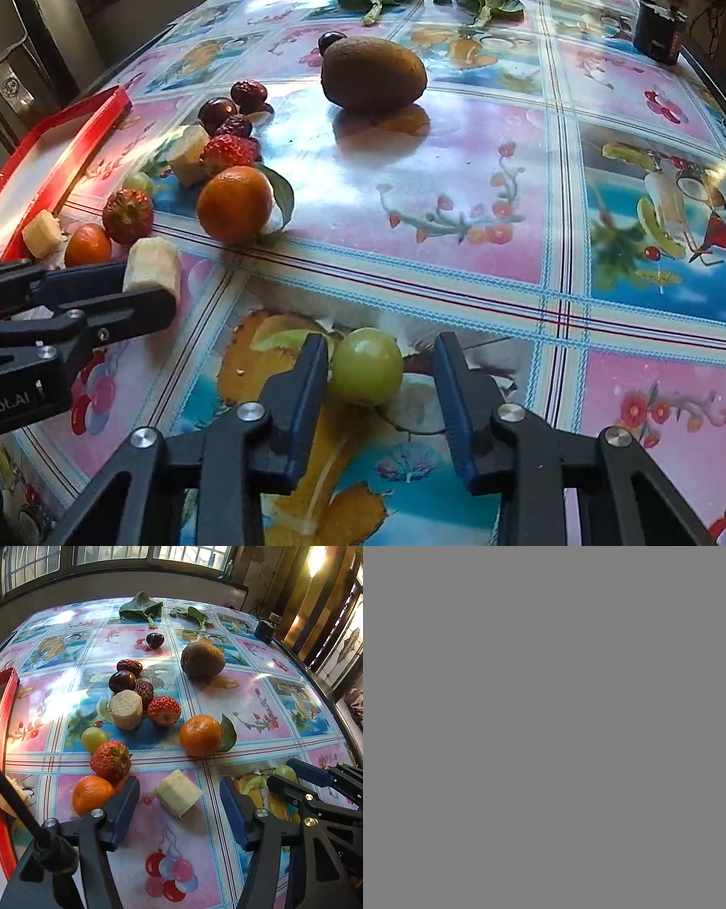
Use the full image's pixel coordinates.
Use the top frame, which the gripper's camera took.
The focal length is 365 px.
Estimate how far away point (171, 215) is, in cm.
18.3
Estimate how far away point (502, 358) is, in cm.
11.9
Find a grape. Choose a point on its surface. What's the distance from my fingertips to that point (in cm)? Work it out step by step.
Where the fingertips would meet: at (381, 354), depth ~ 12.9 cm
Grape: at (367, 366), depth ~ 10.6 cm
Forward = object depth - fingertip depth = 10.6 - 12.9 = -2.3 cm
Right of the fingertips ~ -0.5 cm
Down from the fingertips ~ -0.3 cm
Total distance = sqrt(forward**2 + right**2 + down**2) = sqrt((-2.3)**2 + (-0.5)**2 + (-0.3)**2) = 2.4 cm
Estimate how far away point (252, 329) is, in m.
0.14
